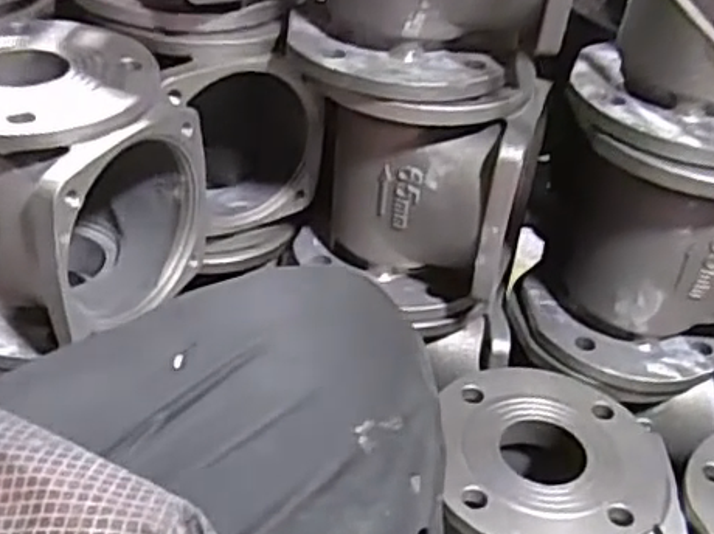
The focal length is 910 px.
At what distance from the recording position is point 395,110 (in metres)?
0.646

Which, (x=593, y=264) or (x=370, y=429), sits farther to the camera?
(x=593, y=264)

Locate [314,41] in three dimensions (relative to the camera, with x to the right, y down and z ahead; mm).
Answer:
(-31, -163, 670)

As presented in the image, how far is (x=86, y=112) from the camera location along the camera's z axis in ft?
1.970

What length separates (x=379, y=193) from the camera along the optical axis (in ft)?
2.340

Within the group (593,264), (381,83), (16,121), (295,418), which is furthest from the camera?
(593,264)

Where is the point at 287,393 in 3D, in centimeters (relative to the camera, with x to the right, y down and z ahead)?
(-2.3, 4.2, 30.6)

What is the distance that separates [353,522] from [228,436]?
0.178 ft

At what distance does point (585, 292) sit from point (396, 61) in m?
0.238

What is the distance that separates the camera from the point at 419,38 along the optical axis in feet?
2.120

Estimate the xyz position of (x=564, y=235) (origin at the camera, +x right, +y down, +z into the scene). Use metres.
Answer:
(0.183, -0.028, 0.801)

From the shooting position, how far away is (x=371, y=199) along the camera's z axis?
71.9 centimetres

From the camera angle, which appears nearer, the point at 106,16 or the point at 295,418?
the point at 295,418

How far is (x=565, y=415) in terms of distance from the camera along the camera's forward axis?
0.677 m

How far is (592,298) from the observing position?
0.718 meters

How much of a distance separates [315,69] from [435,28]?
0.292 ft

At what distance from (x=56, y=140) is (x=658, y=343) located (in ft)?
1.564

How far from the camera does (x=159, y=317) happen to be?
12.86 inches

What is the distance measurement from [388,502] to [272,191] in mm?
527

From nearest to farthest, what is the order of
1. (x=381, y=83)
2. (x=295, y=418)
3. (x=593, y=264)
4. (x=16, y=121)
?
(x=295, y=418) → (x=16, y=121) → (x=381, y=83) → (x=593, y=264)

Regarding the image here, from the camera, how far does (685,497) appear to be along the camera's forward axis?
2.088 feet

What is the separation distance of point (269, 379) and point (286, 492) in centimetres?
3.8

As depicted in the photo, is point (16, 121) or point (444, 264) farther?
point (444, 264)
